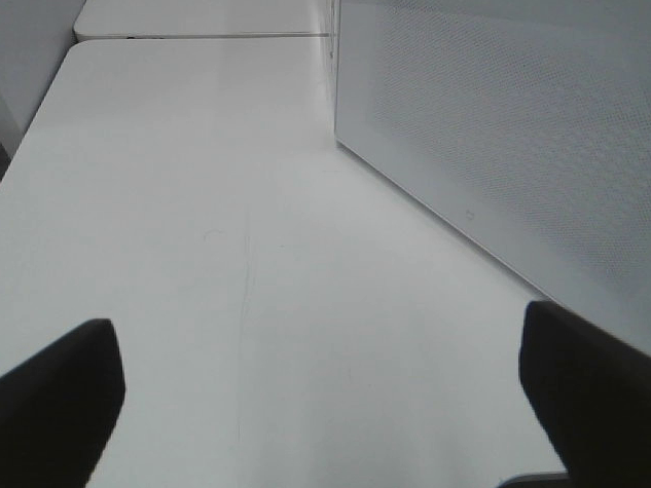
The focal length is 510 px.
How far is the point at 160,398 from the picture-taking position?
0.373 metres

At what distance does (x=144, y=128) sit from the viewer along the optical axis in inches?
22.10

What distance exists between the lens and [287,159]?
52.9cm

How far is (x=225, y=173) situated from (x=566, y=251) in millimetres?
322

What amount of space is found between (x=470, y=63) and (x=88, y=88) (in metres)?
0.468

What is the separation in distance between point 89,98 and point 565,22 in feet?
1.705

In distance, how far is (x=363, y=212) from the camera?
0.483 metres

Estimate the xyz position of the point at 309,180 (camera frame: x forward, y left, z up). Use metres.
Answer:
(0.510, 0.017, 0.065)

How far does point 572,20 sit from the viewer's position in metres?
0.282

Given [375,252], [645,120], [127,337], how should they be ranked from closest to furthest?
1. [645,120]
2. [127,337]
3. [375,252]

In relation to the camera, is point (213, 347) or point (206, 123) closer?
point (213, 347)

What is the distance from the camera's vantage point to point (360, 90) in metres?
0.459

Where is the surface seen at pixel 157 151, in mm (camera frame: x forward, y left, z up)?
(538, 179, 99)

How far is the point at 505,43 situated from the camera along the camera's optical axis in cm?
32.2

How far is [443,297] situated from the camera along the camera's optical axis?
0.424m

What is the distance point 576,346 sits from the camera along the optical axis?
10.0cm

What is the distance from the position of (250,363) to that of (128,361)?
9.3 centimetres

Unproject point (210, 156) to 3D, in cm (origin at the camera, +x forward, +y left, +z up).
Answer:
(53.3, 12.2, 9.2)

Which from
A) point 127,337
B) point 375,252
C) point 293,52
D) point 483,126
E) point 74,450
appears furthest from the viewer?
point 293,52

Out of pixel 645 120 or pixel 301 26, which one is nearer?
pixel 645 120

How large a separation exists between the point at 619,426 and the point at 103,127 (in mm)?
582

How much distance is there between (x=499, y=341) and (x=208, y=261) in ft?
0.821

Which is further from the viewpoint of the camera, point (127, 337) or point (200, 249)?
point (200, 249)
